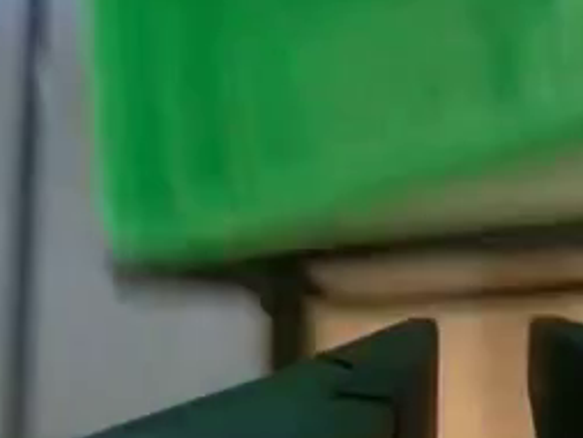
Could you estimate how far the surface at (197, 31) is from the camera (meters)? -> Around 0.268 m.
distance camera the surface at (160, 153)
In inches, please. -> Around 9.7 in.
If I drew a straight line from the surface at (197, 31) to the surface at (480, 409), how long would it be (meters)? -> Around 0.239 m.
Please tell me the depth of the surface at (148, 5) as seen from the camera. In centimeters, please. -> Around 26.1 cm.
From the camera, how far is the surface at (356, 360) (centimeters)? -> Around 8.1 cm.
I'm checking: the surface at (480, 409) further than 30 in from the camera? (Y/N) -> N.
